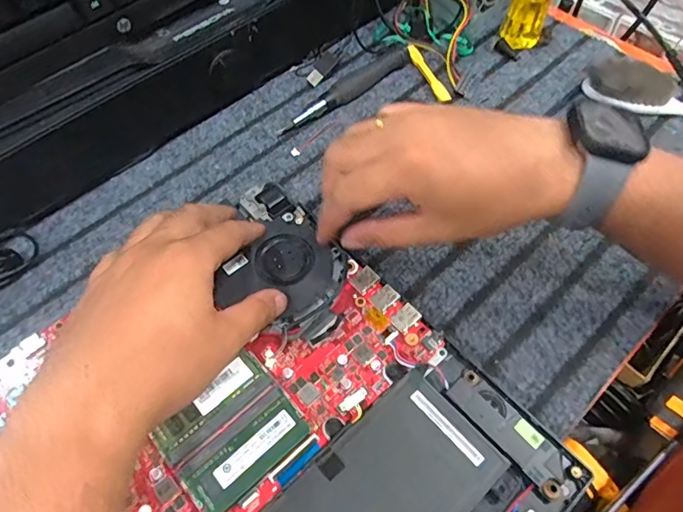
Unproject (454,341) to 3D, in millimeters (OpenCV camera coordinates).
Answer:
(75, 57, 328)

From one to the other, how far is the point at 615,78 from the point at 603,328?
22.2 cm

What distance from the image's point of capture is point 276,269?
0.334 metres

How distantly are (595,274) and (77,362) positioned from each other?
32.4 cm

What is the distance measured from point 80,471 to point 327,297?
18.1cm

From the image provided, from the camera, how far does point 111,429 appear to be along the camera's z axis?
189 mm

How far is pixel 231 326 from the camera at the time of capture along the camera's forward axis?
0.249 metres

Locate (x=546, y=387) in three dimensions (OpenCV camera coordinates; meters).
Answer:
(0.129, 0.083, 0.310)

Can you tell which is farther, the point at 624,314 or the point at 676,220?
the point at 624,314

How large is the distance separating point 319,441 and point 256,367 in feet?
0.190

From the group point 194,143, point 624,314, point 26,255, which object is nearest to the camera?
point 624,314

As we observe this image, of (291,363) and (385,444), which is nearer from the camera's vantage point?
(385,444)

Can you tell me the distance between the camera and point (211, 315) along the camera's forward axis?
23.8 centimetres

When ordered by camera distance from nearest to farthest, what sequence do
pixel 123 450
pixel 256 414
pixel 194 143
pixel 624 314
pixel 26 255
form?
pixel 123 450, pixel 256 414, pixel 624 314, pixel 26 255, pixel 194 143

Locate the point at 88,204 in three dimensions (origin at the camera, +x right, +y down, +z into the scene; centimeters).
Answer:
(-20.3, -4.2, 39.6)

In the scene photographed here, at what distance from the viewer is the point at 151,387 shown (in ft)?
0.674

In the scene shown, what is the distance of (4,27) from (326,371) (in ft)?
0.972

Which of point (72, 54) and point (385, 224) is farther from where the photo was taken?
point (72, 54)

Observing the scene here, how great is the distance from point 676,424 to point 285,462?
30.3cm

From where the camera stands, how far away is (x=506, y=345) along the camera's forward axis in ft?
1.064

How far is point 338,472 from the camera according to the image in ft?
0.870

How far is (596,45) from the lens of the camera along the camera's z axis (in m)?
0.473

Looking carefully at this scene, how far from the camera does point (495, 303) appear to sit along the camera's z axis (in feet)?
1.112
